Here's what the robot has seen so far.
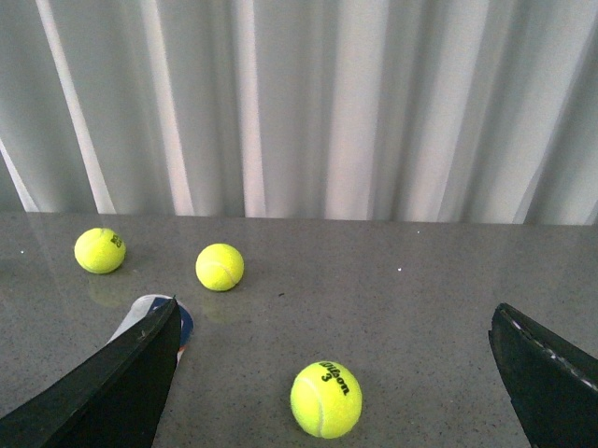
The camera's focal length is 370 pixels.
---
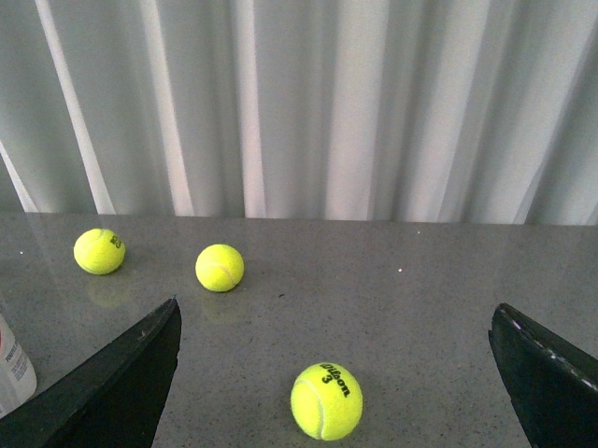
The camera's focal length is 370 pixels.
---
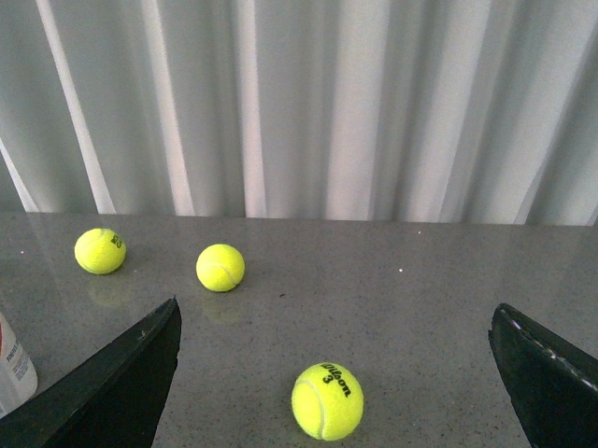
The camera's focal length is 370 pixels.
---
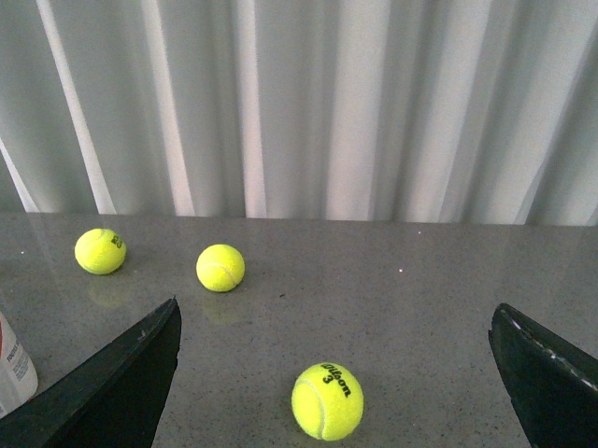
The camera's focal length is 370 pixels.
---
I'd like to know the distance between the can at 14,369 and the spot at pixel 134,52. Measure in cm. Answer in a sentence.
distance from the can at 14,369 to the spot at pixel 134,52 is roughly 49.3 cm
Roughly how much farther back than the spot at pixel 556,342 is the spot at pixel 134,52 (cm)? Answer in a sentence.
The front-to-back separation from the spot at pixel 556,342 back to the spot at pixel 134,52 is 52.4 cm.
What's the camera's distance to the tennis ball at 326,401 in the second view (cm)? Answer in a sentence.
The z-distance from the camera to the tennis ball at 326,401 in the second view is 32.4 cm.
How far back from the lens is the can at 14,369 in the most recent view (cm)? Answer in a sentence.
The can at 14,369 in the most recent view has a depth from the camera of 35.2 cm.
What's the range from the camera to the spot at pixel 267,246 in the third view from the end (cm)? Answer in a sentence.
The depth at the spot at pixel 267,246 in the third view from the end is 64.0 cm.
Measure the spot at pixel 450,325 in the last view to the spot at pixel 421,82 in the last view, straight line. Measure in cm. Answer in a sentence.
Between the spot at pixel 450,325 in the last view and the spot at pixel 421,82 in the last view, the distance is 40.2 cm.
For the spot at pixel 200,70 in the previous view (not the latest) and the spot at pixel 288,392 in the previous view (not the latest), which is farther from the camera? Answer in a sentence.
Of the spot at pixel 200,70 in the previous view (not the latest) and the spot at pixel 288,392 in the previous view (not the latest), the one sitting further away is the spot at pixel 200,70 in the previous view (not the latest).
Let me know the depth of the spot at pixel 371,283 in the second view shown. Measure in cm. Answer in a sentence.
In camera coordinates, the spot at pixel 371,283 in the second view shown has a depth of 55.9 cm.
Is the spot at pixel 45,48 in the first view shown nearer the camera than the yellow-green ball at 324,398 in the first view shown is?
no
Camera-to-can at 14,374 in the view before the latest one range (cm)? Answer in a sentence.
From the lens, the can at 14,374 in the view before the latest one is about 35.3 cm away.
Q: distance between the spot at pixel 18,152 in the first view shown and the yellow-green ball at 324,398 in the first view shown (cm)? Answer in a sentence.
The real-world distance between the spot at pixel 18,152 in the first view shown and the yellow-green ball at 324,398 in the first view shown is approximately 69.3 cm.
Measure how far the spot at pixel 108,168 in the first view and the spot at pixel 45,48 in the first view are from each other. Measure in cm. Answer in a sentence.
The real-world distance between the spot at pixel 108,168 in the first view and the spot at pixel 45,48 in the first view is approximately 21.1 cm.
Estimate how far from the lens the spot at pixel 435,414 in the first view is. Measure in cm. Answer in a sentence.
The estimated depth of the spot at pixel 435,414 in the first view from the camera is 37.4 cm.
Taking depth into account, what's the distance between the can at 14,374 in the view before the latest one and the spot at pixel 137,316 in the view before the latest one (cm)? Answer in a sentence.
The actual distance between the can at 14,374 in the view before the latest one and the spot at pixel 137,316 in the view before the latest one is close to 15.0 cm.
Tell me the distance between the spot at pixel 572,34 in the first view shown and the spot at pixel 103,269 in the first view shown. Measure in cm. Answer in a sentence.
The spot at pixel 572,34 in the first view shown and the spot at pixel 103,269 in the first view shown are 78.7 cm apart.
